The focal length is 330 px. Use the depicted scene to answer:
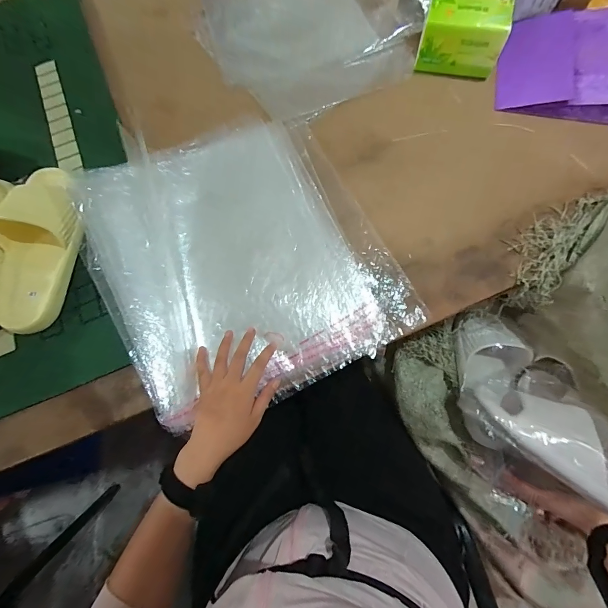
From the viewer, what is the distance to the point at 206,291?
47.5cm

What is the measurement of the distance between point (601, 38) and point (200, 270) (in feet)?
2.44

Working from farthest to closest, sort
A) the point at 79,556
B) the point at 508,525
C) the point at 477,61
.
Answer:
1. the point at 79,556
2. the point at 477,61
3. the point at 508,525

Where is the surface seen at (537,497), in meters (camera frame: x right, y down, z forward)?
(0.334, 0.277, 0.467)

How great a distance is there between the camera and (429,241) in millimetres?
495

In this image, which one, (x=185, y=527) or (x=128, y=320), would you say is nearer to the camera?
(x=185, y=527)

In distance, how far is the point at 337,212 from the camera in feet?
1.65

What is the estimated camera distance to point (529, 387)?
528 mm

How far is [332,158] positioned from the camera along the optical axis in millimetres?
530

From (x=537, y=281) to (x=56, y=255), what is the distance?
689 mm

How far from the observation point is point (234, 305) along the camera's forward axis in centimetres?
47.1

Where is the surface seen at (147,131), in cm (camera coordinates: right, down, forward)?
(-26.7, -29.5, 55.9)

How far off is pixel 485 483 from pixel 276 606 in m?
0.40

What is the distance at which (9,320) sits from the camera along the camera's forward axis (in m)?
0.45

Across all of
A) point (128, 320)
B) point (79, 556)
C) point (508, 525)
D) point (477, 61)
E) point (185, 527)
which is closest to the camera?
point (185, 527)

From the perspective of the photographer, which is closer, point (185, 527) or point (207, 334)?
point (185, 527)

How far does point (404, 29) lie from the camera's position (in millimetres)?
610

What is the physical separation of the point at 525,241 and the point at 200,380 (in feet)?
1.67

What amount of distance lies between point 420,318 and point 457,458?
23.9 centimetres

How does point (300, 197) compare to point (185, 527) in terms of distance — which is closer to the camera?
point (185, 527)

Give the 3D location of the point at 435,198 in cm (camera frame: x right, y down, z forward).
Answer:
(20.9, -16.7, 51.8)

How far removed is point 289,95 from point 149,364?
0.52 m

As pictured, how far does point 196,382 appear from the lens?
0.43 m
